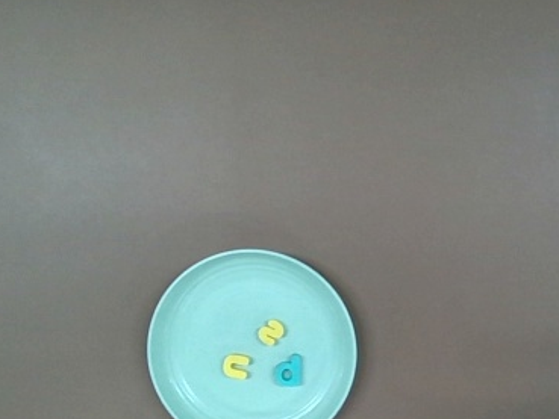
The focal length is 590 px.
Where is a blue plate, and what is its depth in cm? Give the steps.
Location: (250, 332)
Edge pixels: (147, 351), (356, 351)
Size in pixels = 356 - 147 = 209 px
True size ≈ 19.9 cm
Depth = focal length × true size / size in pixels = 590 × 19.9 / 209 = 56.2 cm
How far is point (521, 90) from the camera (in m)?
0.54
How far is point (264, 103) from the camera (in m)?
0.55
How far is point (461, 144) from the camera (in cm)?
55.1
